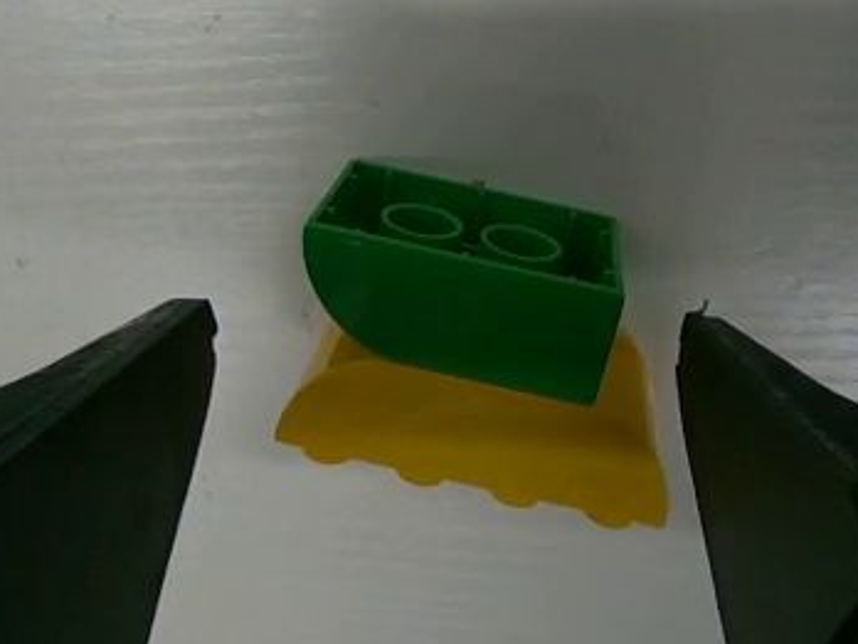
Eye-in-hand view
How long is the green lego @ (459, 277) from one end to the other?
About 4.7 cm.

